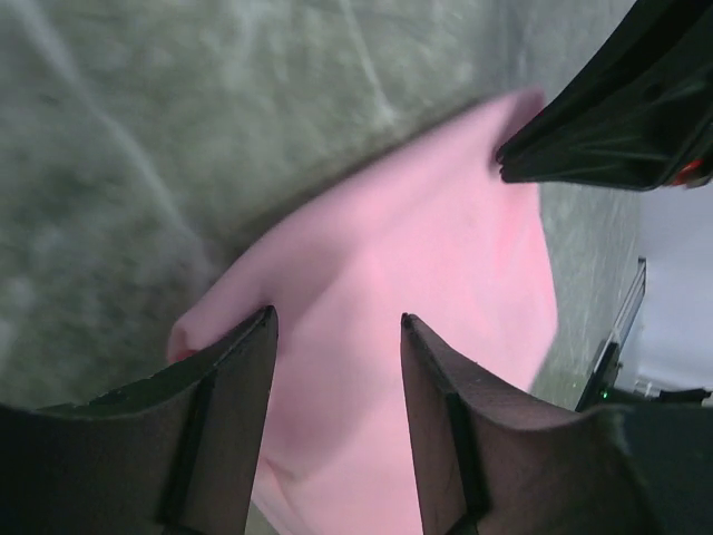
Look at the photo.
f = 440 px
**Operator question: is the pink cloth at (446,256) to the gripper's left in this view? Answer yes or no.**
no

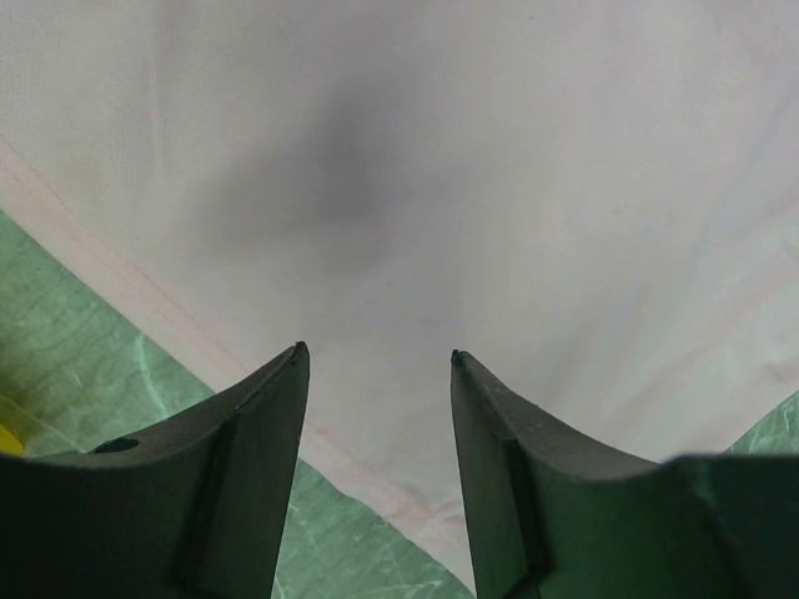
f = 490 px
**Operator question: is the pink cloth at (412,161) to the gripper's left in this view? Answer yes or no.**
no

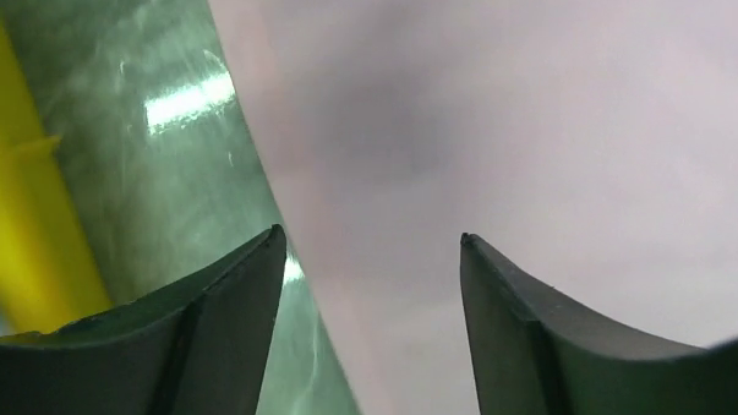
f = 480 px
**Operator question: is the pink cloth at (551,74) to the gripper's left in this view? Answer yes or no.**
no

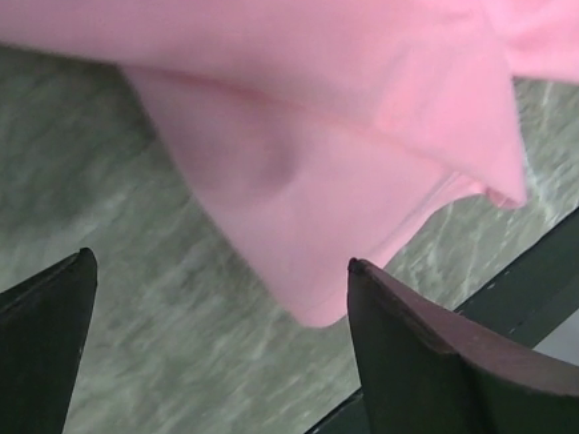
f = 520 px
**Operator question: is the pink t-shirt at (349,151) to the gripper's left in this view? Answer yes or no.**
no

